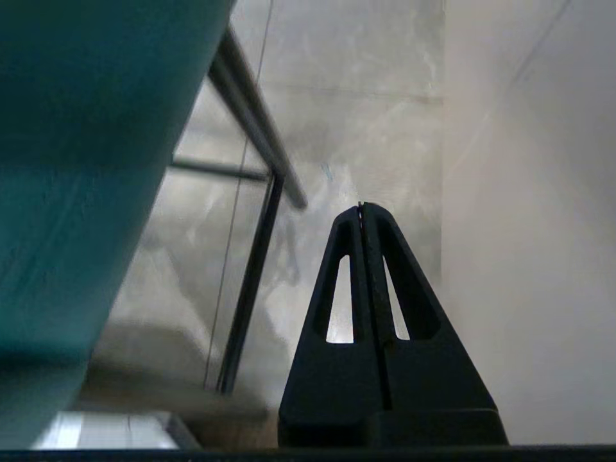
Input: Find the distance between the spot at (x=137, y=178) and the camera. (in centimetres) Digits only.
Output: 16.3
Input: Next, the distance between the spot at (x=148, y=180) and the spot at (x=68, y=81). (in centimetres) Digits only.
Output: 4.6
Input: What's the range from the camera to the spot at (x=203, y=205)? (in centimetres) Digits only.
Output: 79.6
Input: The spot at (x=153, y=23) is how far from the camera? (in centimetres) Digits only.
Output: 15.7
